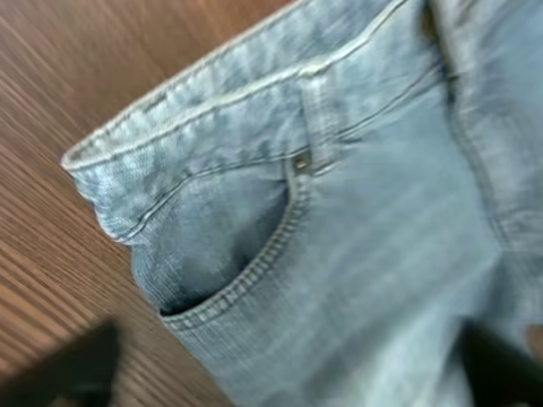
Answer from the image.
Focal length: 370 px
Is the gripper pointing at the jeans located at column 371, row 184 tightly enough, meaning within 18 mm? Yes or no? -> no
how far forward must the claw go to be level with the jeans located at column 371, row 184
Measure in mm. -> 115 mm
